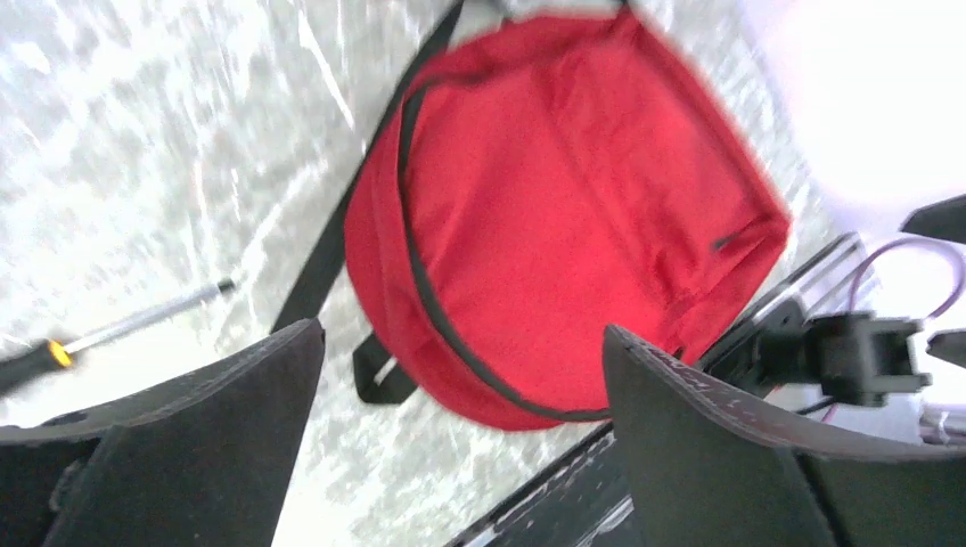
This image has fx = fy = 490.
How close are the fingertips to the black-and-yellow handle at column 41, row 360, distance-wise?
Roughly 28.5 centimeters.
